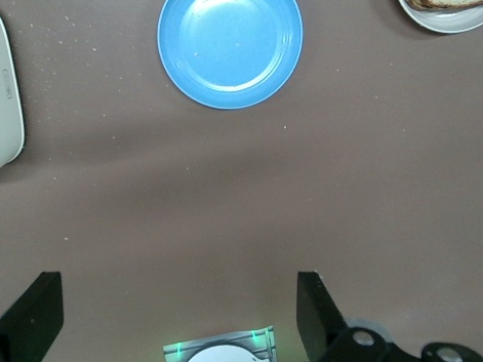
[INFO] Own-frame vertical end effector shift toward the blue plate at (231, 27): up
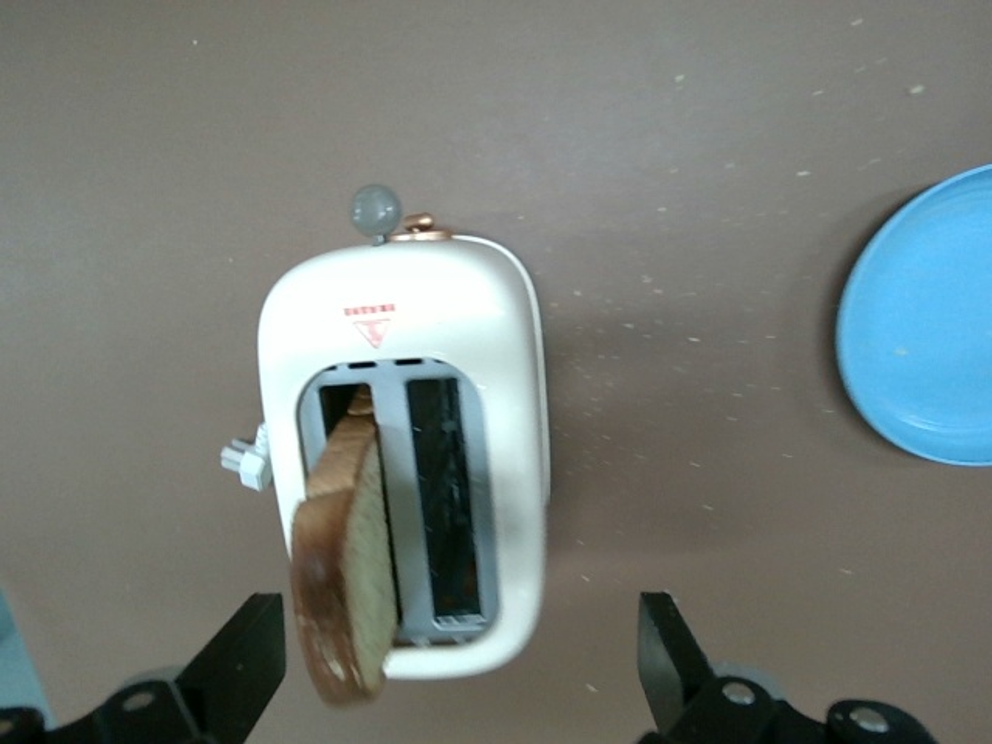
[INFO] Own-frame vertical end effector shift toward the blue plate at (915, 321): up
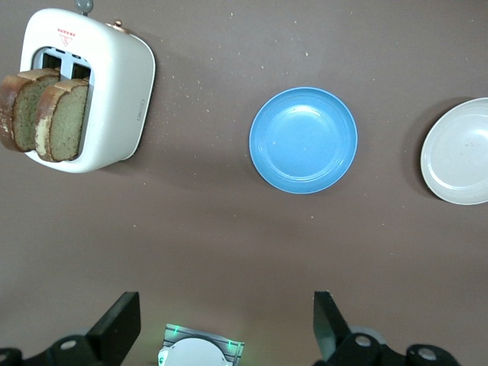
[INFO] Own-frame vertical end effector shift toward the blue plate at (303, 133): up
